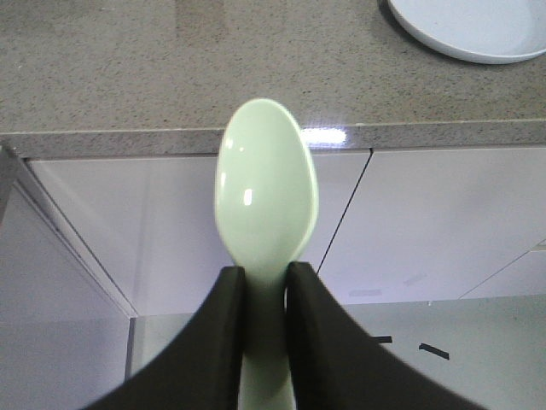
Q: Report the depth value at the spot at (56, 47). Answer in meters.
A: 0.483
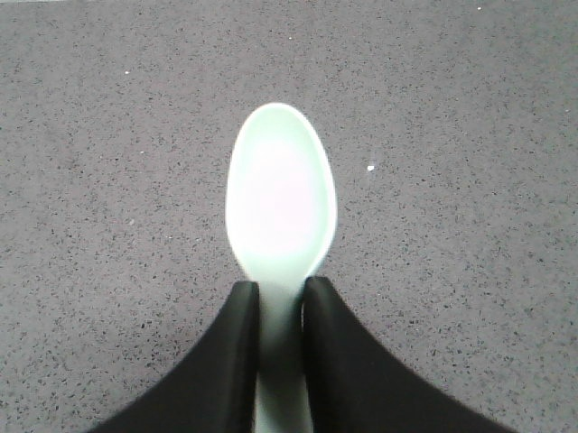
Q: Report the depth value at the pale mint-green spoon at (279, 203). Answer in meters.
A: 0.127
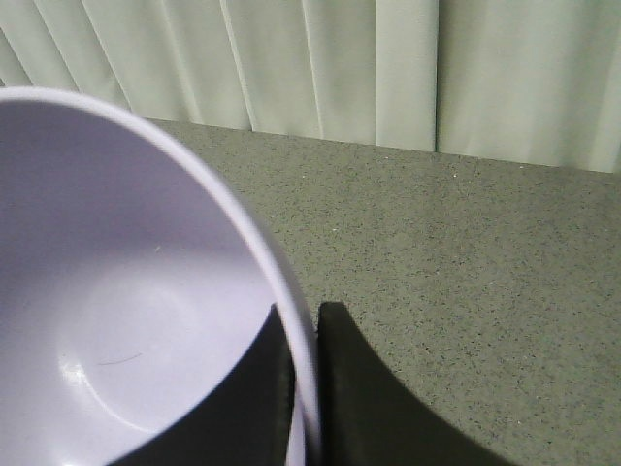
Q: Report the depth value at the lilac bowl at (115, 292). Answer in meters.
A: 0.161
